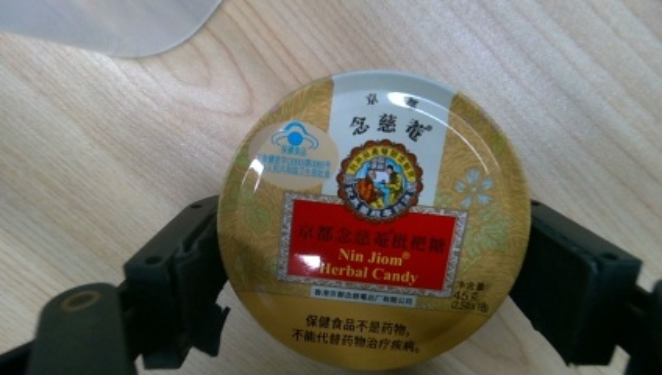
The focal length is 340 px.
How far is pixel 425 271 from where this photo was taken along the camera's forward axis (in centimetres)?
6.6

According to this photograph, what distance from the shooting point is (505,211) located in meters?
0.064

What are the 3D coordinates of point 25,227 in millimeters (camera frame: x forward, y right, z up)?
(99, -90, -12)

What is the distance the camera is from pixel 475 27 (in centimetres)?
8.7

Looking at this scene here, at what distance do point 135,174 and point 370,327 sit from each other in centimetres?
7.6

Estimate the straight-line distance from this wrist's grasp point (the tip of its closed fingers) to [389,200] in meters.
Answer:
0.049

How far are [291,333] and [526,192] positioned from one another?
0.179 feet

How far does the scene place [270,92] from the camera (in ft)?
0.298

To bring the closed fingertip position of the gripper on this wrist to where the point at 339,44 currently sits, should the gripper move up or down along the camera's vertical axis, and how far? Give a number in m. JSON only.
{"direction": "up", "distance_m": 0.044}

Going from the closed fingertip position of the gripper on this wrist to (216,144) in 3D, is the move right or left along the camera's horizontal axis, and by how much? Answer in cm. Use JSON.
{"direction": "left", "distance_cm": 4.0}

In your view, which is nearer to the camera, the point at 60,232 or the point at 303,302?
the point at 303,302

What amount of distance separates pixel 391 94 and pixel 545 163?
0.060 metres

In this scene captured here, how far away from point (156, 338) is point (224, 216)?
2.6 centimetres

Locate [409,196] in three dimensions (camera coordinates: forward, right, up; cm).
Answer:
(6.3, 1.5, -0.2)

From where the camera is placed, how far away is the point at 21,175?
96mm

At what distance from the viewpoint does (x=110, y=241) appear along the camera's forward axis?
10.0 centimetres

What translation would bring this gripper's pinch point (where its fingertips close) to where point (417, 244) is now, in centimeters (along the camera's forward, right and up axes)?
(-4.7, 0.8, -0.4)

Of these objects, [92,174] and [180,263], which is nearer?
[180,263]

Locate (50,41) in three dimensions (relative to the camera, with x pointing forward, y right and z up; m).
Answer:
(0.089, -0.074, 0.038)

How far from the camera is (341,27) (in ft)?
0.287

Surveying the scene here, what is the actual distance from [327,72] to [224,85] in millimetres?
28

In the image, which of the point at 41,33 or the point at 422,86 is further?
the point at 41,33

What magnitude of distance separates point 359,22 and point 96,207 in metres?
0.090

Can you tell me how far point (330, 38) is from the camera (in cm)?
8.8

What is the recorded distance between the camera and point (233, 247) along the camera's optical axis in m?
0.067
